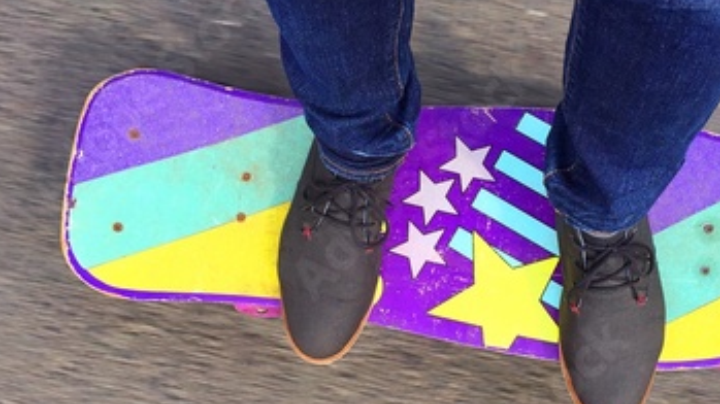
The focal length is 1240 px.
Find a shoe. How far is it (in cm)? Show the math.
Location: (331, 260)
Endpoints: (316, 147), (318, 363)
Apparent span = √((318 - 316)² + (363 - 147)²) = 216 px
Actual span ≈ 20.1 cm
Depth = focal length × actual span / apparent span = 1240 × 20.1 / 216 = 115.4 cm
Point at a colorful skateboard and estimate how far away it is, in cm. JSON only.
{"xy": [446, 225], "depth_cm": 119.8}
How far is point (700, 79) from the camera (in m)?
0.899
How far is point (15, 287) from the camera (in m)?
1.231
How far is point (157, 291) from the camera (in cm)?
119.3
